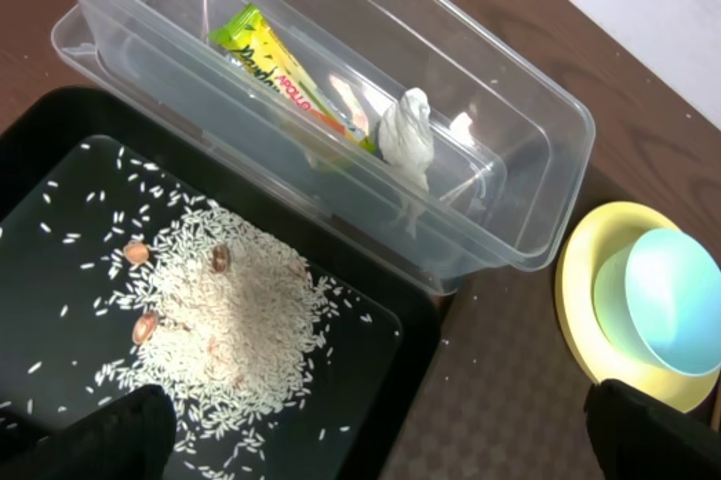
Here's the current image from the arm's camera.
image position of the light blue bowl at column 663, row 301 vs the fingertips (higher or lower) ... higher
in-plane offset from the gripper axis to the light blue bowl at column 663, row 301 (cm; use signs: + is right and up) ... (26.1, -14.6)
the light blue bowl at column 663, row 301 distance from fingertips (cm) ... 40.6
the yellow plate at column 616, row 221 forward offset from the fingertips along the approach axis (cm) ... 32.6
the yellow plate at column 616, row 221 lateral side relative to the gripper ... right
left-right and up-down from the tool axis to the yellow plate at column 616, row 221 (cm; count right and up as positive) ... (22.8, -8.8)
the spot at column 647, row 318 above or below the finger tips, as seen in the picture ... above
